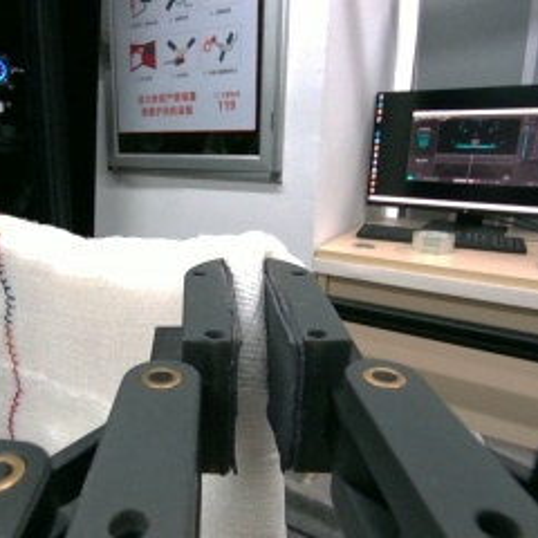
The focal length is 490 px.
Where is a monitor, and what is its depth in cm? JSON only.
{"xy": [492, 151], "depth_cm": 137.9}
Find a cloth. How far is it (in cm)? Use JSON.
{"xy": [43, 330], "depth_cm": 16.1}
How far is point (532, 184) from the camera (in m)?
1.338
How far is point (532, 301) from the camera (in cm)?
103.2
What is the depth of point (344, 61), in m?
1.305
